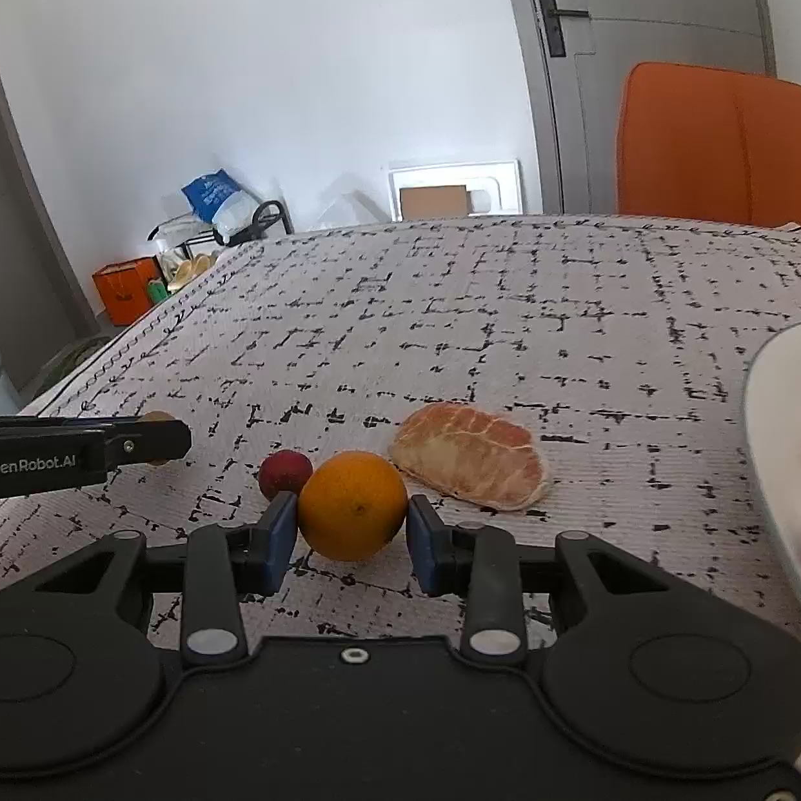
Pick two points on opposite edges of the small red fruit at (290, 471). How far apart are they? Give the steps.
True span ≈ 2.4 cm
Opposite edges: (258, 478), (312, 467)
Span in pixels = √((312 − 258)² + (478 − 467)²) = 55 px
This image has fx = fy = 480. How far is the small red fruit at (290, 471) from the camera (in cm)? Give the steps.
Depth = focal length × true span / span in pixels = 480 × 2.4 / 55 = 20.9 cm
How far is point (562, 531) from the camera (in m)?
0.161
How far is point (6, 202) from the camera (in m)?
1.960
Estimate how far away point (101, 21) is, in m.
1.486
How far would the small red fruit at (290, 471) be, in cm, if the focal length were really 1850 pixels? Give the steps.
Depth = focal length × true span / span in pixels = 1850 × 2.4 / 55 = 80.7 cm
